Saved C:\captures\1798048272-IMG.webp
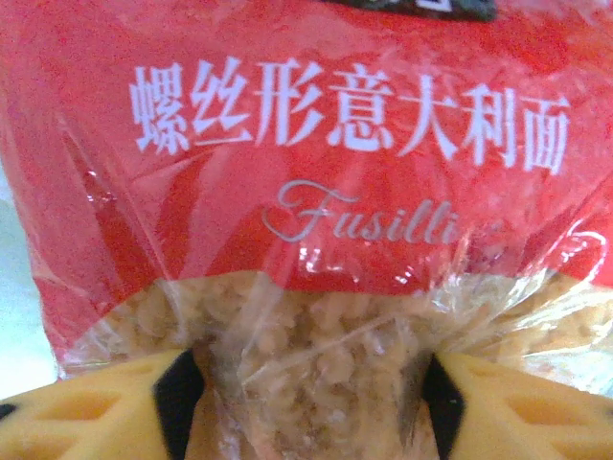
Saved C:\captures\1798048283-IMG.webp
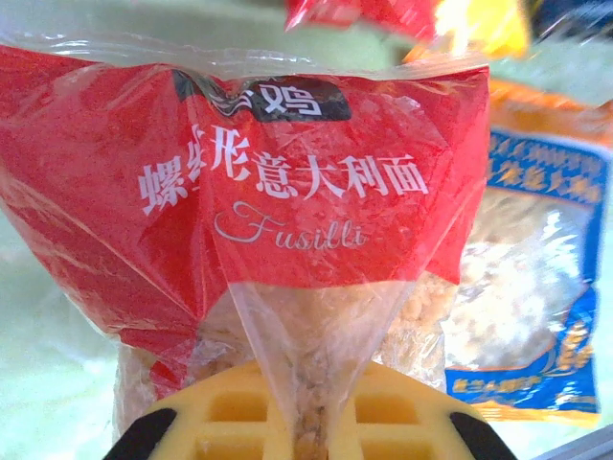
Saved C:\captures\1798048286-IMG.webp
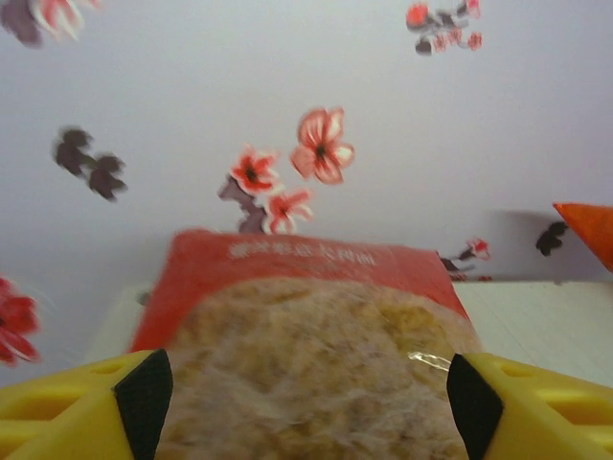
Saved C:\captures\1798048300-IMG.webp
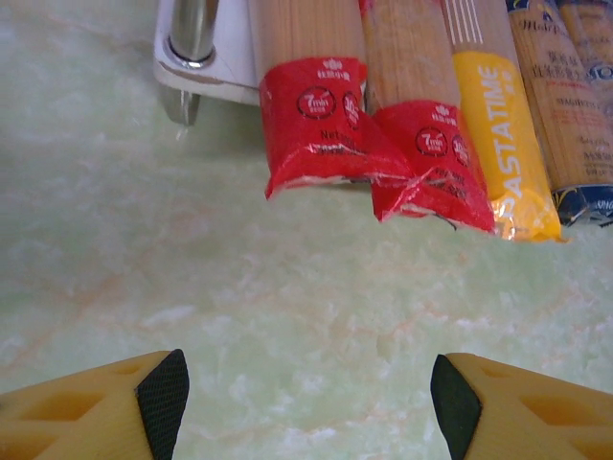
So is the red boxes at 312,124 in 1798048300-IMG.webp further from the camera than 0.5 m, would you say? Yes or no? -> no
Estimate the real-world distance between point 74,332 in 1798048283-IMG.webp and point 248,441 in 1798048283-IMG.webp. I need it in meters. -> I'd say 0.194 m.
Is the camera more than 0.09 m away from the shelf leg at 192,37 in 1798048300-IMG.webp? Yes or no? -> yes
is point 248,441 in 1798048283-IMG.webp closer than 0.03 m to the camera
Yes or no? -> no
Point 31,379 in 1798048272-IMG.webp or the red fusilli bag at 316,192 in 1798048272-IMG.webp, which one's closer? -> The red fusilli bag at 316,192 in 1798048272-IMG.webp is nearer the lens.
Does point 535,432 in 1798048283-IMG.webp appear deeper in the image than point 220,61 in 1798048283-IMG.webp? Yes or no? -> yes
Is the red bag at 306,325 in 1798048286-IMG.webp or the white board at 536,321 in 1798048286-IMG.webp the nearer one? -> The red bag sits closer.
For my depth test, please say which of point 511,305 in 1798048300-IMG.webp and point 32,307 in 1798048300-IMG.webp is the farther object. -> Point 511,305 in 1798048300-IMG.webp is the farther one.
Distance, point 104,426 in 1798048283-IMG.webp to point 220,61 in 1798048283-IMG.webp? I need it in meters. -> About 0.233 m.
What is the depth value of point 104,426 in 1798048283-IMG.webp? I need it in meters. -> 0.210 m from the camera.
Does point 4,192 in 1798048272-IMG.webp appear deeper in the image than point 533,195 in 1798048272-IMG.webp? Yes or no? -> yes
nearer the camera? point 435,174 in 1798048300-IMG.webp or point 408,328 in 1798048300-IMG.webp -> Pretty sure it's point 435,174 in 1798048300-IMG.webp.
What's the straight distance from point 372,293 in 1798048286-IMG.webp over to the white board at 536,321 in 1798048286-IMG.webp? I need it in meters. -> Somewhere around 0.139 m.
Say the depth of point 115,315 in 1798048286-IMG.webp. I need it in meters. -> Roughly 0.217 m.
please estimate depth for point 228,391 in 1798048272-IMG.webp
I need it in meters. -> 0.082 m, roughly.
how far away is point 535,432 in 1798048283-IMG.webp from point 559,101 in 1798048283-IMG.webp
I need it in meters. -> ~0.278 m
